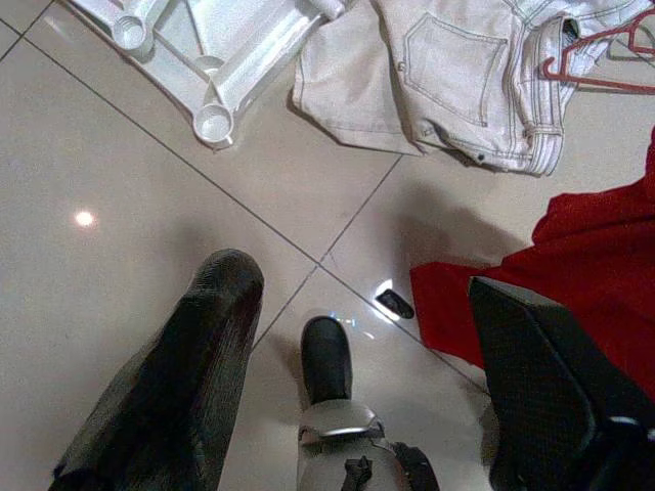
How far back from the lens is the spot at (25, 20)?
0.632 m
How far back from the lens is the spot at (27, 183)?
0.627 m
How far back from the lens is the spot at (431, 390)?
0.625 m
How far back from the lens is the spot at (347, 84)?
0.606 m
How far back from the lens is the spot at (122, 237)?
0.624 m
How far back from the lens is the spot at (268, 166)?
0.631 m
